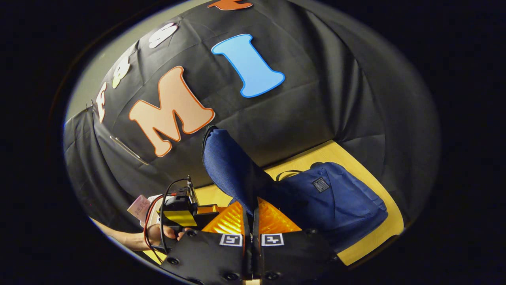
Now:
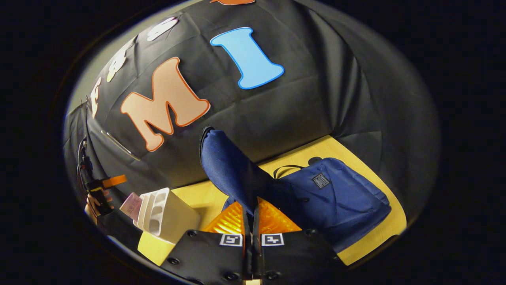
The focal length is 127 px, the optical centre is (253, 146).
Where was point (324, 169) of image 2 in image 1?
[324, 173]
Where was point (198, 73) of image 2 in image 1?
[202, 82]
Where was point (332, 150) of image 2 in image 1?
[334, 155]
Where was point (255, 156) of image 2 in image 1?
[260, 162]
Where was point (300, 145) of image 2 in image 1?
[303, 150]
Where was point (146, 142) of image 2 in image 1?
[155, 148]
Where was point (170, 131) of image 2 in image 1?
[177, 138]
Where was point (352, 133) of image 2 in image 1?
[355, 137]
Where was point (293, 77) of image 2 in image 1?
[294, 84]
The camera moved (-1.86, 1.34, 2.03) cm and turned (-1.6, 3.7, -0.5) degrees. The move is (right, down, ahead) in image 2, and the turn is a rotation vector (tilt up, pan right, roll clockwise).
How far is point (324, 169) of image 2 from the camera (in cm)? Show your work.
Same point in image 1: (324, 173)
Lens distortion: too large to triangulate
Estimated depth ~ 31.6 cm
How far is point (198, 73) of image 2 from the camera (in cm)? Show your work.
Same point in image 1: (202, 82)
Lens distortion: too large to triangulate
Estimated depth ~ 36.5 cm
